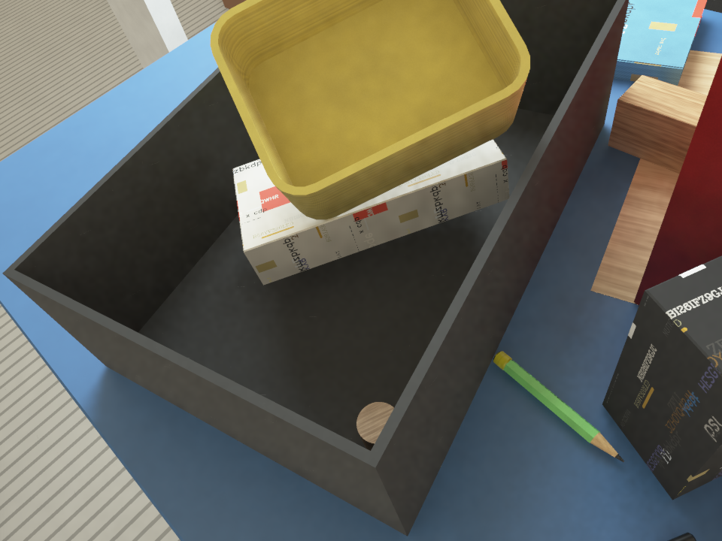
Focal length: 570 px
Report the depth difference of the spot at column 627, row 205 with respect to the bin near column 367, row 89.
6 cm.

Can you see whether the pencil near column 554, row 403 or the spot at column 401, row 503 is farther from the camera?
The pencil near column 554, row 403.

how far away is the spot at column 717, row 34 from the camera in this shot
55 cm.

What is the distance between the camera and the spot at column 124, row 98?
67 cm.

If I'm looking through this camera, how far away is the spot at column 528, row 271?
40 cm.

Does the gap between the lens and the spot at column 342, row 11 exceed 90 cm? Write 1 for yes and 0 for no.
0

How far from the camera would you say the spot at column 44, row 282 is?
37 cm.

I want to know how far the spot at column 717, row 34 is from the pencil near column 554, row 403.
43 cm.

